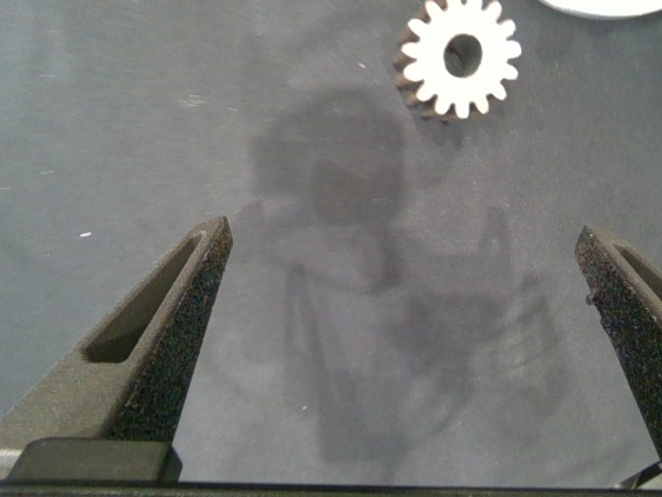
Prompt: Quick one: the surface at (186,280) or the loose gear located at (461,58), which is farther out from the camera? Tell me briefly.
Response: The loose gear located at (461,58) is further away.

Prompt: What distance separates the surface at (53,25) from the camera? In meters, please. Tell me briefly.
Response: 0.169 m, roughly.

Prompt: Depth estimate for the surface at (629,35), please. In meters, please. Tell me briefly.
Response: Approximately 0.176 m.

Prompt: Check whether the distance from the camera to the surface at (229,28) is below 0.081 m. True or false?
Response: false

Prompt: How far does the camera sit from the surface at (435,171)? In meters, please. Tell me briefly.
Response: 0.188 m or so.

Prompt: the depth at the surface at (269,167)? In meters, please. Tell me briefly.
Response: 0.185 m.

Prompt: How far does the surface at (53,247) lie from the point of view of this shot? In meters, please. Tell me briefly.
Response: Maybe 0.189 m.

